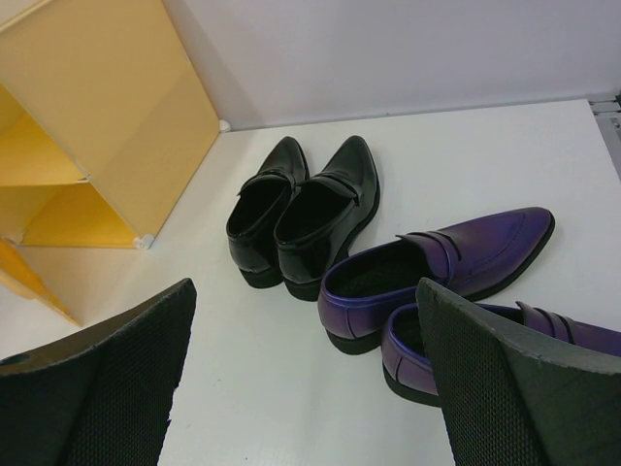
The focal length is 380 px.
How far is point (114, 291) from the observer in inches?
24.22

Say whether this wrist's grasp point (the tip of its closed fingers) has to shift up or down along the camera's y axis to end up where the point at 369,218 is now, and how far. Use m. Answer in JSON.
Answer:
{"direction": "up", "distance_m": 0.043}

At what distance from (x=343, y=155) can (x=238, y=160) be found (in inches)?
10.41

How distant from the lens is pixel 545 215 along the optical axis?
44.9 centimetres

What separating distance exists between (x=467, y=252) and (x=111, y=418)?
1.286 feet

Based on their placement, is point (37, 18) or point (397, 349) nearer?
point (397, 349)

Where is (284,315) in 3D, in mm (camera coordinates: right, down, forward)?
(-32, 107, 501)

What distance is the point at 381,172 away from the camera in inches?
25.19

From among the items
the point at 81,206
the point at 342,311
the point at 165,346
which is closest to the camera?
the point at 165,346

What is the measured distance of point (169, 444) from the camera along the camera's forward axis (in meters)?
0.43

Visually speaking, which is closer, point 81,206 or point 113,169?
point 113,169

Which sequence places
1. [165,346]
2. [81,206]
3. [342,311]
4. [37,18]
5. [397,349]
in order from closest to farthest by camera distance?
[165,346], [397,349], [342,311], [37,18], [81,206]

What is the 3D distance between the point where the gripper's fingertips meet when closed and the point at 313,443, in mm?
312

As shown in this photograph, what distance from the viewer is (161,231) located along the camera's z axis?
686mm

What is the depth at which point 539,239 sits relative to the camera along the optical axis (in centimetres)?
43.9

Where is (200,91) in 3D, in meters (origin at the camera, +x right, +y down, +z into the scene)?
(-0.227, -0.298, 0.791)

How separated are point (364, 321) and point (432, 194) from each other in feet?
0.90

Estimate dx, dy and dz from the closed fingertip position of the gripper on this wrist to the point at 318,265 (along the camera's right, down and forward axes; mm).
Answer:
(14, 18, 324)

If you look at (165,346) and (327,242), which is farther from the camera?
(327,242)

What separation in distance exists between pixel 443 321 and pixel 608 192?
53.2 cm

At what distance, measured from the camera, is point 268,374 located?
45.3 cm

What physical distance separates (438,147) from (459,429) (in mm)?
604

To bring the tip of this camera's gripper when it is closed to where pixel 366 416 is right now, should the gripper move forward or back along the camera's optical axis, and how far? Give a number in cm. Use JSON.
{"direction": "forward", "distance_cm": 24.7}

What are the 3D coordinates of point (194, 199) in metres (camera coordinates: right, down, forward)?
(-0.218, -0.066, 0.722)

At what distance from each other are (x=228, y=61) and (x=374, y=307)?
2.010ft

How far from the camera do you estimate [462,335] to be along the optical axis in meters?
0.10

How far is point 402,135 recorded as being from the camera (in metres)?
0.69
